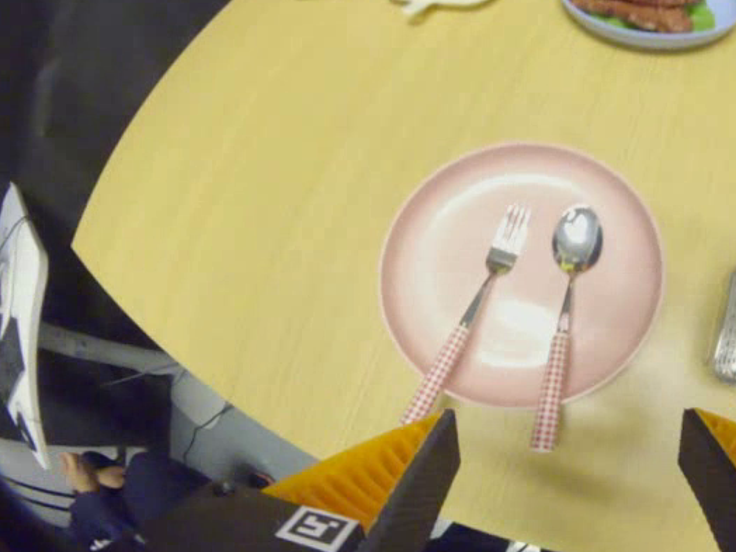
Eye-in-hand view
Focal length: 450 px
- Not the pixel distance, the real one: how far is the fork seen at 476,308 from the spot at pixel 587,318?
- 74 millimetres.
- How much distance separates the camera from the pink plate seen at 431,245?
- 327 millimetres.
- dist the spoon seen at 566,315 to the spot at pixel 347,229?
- 187 millimetres.
